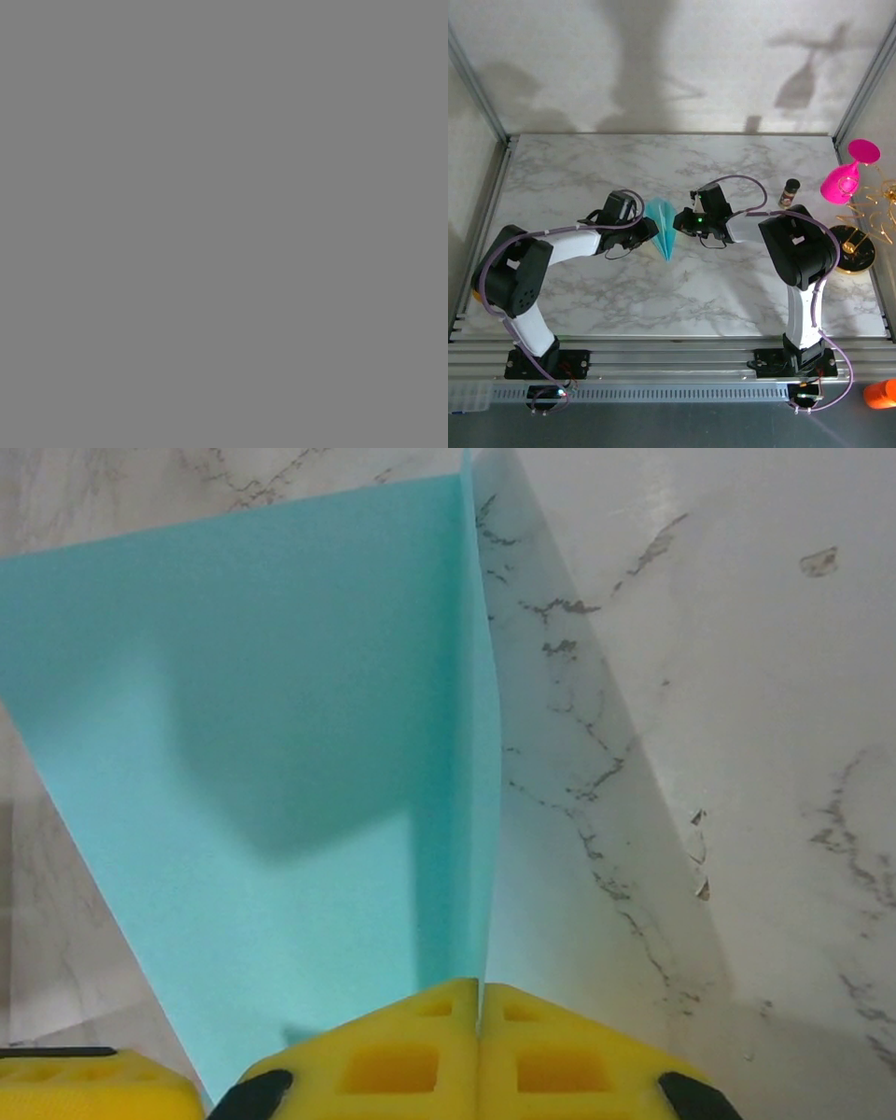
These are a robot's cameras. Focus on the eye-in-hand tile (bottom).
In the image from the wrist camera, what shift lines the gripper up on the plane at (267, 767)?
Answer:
left by 0.042 meters, up by 0.027 meters
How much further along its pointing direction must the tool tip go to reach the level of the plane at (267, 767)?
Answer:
0.036 meters
